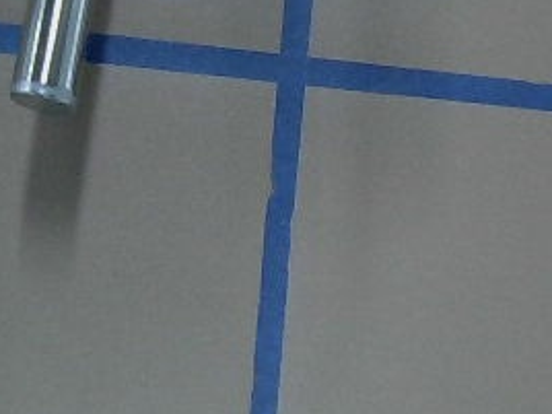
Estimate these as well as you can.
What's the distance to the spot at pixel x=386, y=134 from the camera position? 344 mm
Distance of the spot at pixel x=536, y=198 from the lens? 352 mm
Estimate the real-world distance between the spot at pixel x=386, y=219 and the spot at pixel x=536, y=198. 57 mm
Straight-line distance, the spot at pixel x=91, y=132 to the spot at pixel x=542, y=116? 162 mm
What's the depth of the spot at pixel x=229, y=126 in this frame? 335 mm
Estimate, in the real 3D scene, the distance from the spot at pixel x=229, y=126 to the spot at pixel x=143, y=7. 50 mm
